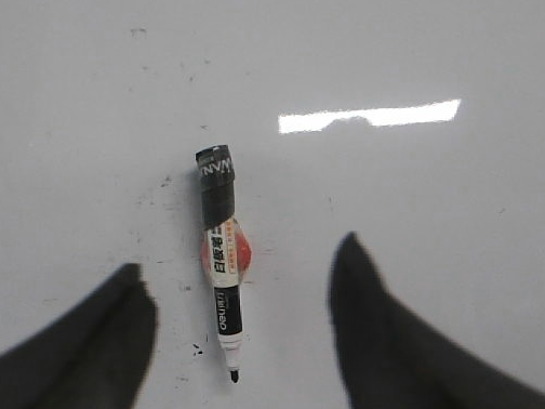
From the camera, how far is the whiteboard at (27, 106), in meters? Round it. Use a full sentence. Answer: The whiteboard at (27, 106) sits 0.32 meters from the camera.
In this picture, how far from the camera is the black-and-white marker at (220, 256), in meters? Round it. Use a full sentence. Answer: The black-and-white marker at (220, 256) has a depth from the camera of 0.31 meters.
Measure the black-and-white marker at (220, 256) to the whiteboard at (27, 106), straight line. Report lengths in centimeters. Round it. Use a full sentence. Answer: The distance of the black-and-white marker at (220, 256) from the whiteboard at (27, 106) is about 15 centimeters.
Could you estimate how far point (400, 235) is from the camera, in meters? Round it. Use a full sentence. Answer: The camera is separated from point (400, 235) by 0.34 meters.
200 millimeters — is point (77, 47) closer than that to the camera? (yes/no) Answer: no
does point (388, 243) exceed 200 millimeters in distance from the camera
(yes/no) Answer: yes
